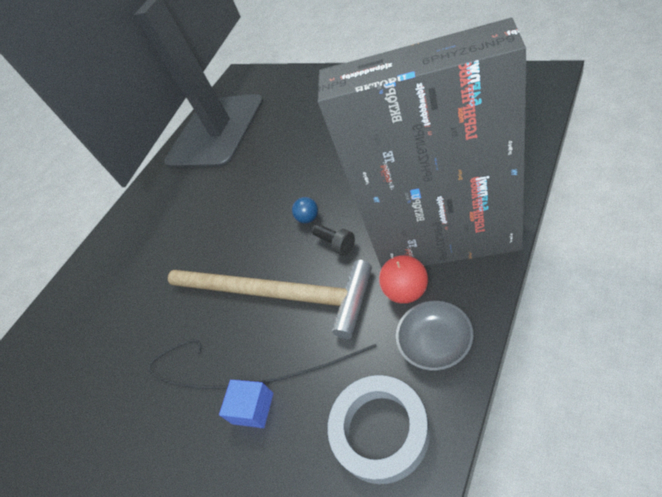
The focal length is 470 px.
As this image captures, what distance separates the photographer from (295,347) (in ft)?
2.128

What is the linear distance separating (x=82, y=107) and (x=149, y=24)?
202mm

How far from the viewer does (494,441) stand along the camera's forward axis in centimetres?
108.9

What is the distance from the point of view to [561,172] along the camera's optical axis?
148.7 centimetres

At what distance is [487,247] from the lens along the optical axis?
24.79 inches

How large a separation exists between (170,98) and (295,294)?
48.6 centimetres

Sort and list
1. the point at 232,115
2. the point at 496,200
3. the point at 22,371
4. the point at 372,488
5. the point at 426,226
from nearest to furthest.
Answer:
the point at 372,488
the point at 496,200
the point at 426,226
the point at 22,371
the point at 232,115

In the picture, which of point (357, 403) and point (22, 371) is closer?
point (357, 403)

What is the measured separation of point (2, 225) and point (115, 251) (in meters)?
1.833

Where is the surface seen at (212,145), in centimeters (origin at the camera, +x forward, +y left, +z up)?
(98.9, 24.8, 21.5)

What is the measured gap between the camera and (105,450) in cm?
64.1

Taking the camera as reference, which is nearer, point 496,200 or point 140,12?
point 496,200

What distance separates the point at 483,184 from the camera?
53.9 centimetres

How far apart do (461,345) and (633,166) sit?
3.908 feet

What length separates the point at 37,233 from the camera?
2159 millimetres

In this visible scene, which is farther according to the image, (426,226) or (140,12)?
(140,12)

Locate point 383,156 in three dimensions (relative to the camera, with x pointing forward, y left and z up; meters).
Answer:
(0.508, -0.056, 0.099)

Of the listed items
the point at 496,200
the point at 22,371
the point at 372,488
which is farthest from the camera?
the point at 22,371

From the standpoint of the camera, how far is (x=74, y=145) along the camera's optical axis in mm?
2560

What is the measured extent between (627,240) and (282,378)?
3.643 feet

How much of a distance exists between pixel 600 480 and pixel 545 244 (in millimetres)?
618

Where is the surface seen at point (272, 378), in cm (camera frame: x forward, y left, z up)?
(62.6, 7.7, -17.3)

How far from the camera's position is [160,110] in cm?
87.6
